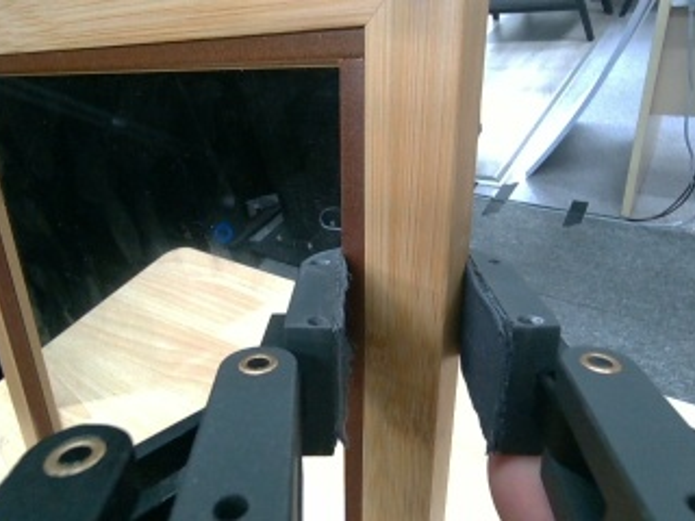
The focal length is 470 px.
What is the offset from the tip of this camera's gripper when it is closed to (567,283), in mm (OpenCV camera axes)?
(581, 55, 1136)

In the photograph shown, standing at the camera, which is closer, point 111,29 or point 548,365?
point 548,365

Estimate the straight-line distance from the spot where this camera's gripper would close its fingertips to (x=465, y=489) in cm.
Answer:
21.6

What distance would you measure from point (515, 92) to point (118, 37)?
7.999 ft

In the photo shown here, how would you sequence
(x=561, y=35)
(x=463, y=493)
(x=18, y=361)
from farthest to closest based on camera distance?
(x=561, y=35) > (x=463, y=493) > (x=18, y=361)

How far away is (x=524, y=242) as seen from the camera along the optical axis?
55.69 inches

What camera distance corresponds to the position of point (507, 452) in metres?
0.08

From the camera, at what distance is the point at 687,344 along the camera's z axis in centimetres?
102.8

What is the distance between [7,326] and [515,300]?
0.777ft

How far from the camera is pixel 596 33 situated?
266.5 cm

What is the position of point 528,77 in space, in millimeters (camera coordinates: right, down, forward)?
(934, -944, 2387)

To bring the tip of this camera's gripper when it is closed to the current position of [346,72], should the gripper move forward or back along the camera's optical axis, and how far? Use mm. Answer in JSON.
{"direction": "back", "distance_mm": 22}

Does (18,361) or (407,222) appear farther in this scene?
(18,361)

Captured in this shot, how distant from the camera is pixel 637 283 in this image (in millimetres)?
1194

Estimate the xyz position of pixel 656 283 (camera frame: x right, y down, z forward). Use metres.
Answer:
(0.797, 0.059, 1.180)

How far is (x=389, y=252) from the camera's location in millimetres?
94

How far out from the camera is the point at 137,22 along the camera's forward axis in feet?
0.39

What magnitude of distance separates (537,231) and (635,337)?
468 mm

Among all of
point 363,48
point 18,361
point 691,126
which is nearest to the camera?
point 363,48

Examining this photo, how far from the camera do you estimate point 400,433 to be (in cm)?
10.5

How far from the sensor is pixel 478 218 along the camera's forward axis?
156.0 cm

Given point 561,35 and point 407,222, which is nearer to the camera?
point 407,222

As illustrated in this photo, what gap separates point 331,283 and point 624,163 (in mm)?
1848

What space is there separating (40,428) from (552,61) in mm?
2800

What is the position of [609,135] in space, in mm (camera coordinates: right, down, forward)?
(1013, -483, 1783)

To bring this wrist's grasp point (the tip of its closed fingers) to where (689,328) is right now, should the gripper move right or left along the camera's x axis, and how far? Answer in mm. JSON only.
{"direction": "right", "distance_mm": 778}
